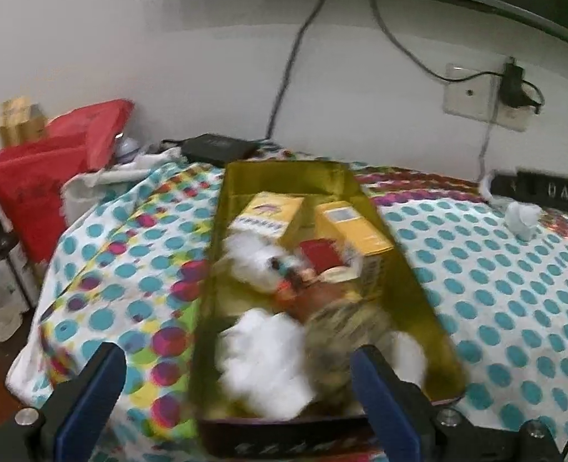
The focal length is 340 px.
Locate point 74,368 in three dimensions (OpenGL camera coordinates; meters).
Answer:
(-0.168, -0.111, -0.222)

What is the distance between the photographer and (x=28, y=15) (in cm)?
51.5

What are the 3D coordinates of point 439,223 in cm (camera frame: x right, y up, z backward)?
(20.8, 1.2, -42.2)

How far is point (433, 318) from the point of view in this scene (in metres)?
0.203

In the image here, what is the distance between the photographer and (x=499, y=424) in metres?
0.181

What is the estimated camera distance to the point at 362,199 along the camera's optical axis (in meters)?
0.355

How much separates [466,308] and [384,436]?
0.249m

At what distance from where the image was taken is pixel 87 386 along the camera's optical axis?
0.075 metres

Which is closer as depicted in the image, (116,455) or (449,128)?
(116,455)

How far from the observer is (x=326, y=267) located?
27.2 centimetres

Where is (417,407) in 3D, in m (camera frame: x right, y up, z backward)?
(0.038, -0.046, -0.078)

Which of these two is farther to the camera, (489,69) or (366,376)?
(489,69)

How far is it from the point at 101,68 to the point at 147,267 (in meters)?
0.521

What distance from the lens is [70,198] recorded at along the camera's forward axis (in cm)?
40.4

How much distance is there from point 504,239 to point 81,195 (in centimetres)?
58.6

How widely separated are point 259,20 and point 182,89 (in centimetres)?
19.7

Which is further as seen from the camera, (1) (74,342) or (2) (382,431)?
(1) (74,342)

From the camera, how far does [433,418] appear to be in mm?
74

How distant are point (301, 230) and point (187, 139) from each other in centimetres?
33.9

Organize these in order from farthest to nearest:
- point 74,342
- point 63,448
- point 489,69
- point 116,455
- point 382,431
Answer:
point 489,69 > point 116,455 > point 74,342 > point 382,431 > point 63,448

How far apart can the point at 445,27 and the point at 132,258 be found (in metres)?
0.575

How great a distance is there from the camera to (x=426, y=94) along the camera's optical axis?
0.512 metres

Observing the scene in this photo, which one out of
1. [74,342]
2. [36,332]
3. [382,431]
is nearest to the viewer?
[382,431]
